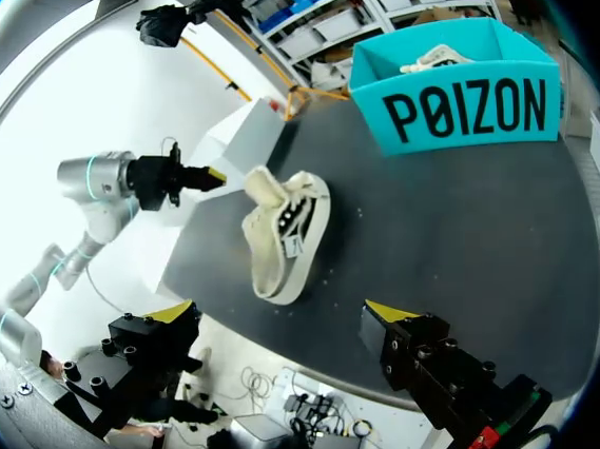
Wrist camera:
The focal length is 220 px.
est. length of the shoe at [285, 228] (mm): 211
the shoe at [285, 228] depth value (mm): 359
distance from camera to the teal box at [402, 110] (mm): 278
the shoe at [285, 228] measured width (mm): 132
